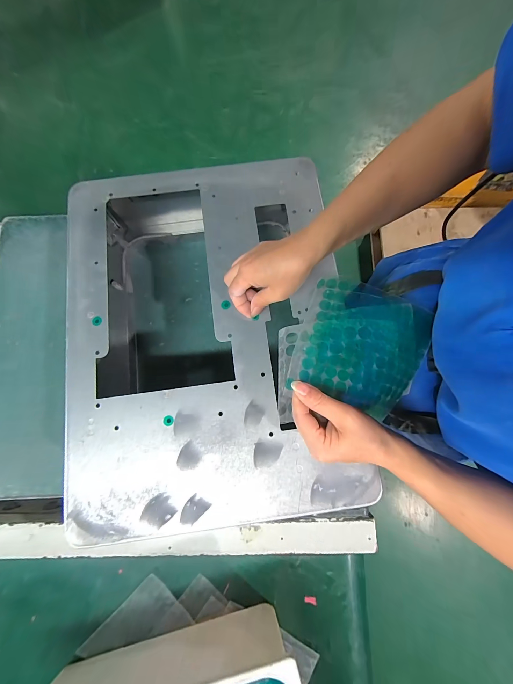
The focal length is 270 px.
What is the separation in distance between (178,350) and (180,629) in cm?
40.0

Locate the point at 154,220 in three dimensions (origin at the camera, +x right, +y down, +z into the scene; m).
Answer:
(-0.181, -0.216, 0.471)

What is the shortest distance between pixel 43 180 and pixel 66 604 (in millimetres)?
1836

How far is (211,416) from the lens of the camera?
1.009ft

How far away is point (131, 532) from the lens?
283 millimetres

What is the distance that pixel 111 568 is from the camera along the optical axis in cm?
39.4

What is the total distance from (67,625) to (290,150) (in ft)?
6.383

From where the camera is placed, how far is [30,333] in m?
0.470

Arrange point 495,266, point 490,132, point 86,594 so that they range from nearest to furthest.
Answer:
point 495,266 → point 490,132 → point 86,594

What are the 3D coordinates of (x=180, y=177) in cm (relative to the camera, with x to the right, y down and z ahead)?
(-10.8, -23.2, 37.4)

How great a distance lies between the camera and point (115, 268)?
0.461 metres

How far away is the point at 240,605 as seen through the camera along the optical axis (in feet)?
1.259

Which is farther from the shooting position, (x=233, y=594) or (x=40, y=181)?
(x=40, y=181)

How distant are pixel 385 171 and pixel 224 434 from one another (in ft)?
1.019

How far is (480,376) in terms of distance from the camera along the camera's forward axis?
201 millimetres

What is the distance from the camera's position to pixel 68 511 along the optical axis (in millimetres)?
288

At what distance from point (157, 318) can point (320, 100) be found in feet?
5.383

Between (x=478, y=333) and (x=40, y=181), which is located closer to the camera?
(x=478, y=333)

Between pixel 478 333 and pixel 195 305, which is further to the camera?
pixel 195 305

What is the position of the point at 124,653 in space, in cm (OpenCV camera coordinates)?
(-17.8, 42.0, 35.8)

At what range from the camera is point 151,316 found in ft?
1.550

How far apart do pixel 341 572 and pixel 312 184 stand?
56.7 cm

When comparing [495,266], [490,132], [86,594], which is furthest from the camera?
[86,594]
